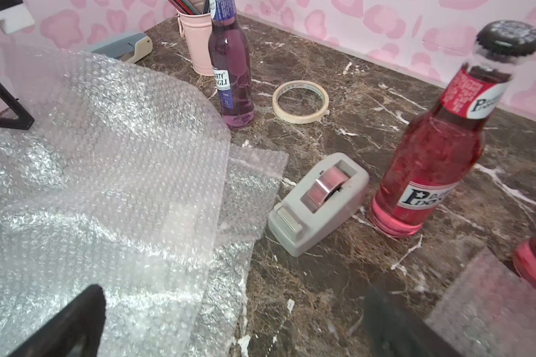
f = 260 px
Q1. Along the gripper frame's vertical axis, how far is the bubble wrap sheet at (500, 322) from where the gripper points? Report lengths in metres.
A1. 0.147 down

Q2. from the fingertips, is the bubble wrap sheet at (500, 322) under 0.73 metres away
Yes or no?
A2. Yes.

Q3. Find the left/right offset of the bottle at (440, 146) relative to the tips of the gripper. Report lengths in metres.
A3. 0.156 right

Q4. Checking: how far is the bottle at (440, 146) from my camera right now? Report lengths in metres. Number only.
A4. 0.199

